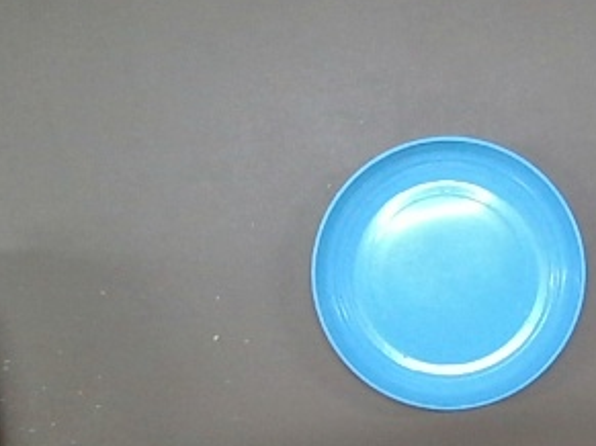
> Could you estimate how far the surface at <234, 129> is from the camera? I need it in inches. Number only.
24.2
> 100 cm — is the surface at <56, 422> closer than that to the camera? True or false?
true
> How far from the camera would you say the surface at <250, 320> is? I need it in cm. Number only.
60.7
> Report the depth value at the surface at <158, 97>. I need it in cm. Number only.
62.3
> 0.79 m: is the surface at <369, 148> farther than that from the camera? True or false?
false
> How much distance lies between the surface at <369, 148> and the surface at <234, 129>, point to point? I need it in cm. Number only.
10.2
